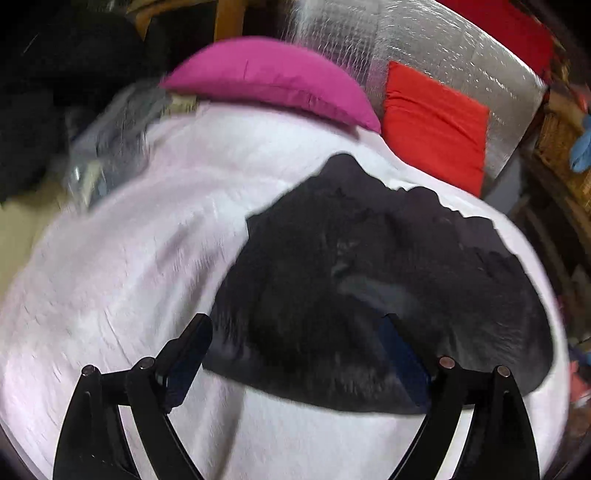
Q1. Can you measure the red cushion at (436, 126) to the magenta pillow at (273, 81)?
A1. around 51.8 centimetres

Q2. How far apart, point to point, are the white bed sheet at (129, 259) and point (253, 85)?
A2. around 32.3 centimetres

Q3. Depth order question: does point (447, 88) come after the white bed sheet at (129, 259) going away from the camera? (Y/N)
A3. Y

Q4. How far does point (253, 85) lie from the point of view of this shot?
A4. around 29.3 centimetres

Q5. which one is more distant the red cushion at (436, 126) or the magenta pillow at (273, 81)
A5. the red cushion

